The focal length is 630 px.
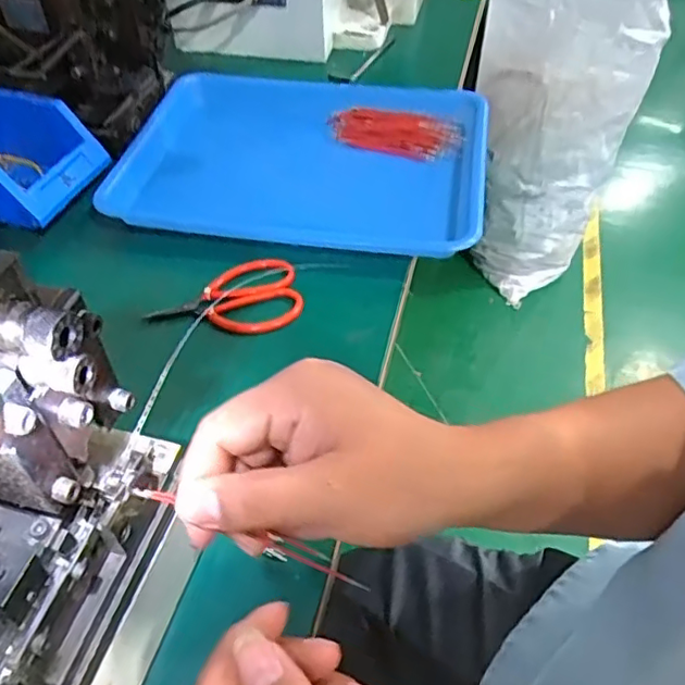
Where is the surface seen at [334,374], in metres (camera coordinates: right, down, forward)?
(-0.003, 0.013, 0.258)

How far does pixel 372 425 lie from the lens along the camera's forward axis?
9.80 inches

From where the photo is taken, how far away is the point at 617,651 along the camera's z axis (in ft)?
1.06

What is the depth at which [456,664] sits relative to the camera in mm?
487

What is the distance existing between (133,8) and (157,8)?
0.073 feet

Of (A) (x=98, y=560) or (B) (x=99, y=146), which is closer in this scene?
(A) (x=98, y=560)

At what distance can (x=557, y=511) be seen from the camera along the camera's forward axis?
0.30 meters

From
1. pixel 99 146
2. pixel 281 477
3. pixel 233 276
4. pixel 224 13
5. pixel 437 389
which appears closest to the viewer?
pixel 281 477

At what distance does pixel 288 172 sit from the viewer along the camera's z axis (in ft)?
2.00

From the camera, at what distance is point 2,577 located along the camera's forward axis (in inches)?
8.35

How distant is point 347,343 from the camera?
18.24 inches

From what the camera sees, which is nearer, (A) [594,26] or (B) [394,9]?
(B) [394,9]

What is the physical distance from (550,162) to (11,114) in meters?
0.99

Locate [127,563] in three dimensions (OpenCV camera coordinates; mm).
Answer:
(-96, 99, 283)

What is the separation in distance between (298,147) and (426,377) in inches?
28.70

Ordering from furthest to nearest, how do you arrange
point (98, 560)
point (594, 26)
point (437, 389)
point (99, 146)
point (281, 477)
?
point (437, 389) → point (594, 26) → point (99, 146) → point (98, 560) → point (281, 477)

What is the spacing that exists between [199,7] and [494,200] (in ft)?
2.65

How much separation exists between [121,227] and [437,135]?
0.31 meters

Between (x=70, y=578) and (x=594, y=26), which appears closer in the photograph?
(x=70, y=578)

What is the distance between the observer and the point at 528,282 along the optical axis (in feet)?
4.91

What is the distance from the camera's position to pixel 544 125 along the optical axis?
1113 millimetres

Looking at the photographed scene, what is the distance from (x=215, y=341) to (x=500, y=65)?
3.191 feet

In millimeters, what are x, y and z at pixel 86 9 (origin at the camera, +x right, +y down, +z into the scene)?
(-228, -296, 564)
